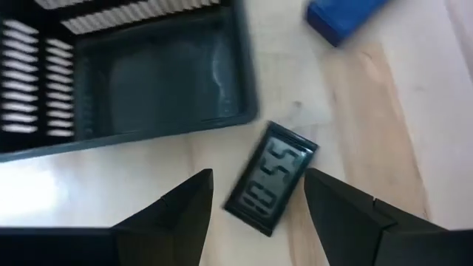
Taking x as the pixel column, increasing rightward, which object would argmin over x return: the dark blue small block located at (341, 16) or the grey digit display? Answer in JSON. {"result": "the grey digit display"}
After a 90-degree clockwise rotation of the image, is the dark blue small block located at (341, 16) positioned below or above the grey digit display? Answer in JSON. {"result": "below"}
